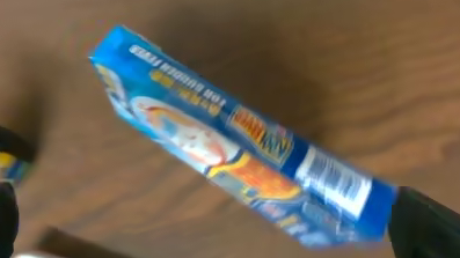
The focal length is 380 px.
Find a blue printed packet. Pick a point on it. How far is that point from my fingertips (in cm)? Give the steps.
Where the fingertips would meet: at (202, 216), depth ≈ 9.5 cm
Blue printed packet: at (323, 200), depth ≈ 17.5 cm
Forward = object depth - fingertip depth = 17.5 - 9.5 = 8.0 cm
Right of the fingertips ≈ 5.7 cm
Down from the fingertips ≈ 2.2 cm
Straight-line distance = √(forward² + right² + down²) = √(8.0² + 5.7² + 2.2²) = 10.1 cm
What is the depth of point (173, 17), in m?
0.326
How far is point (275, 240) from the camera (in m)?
0.262
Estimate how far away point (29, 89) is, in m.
0.302
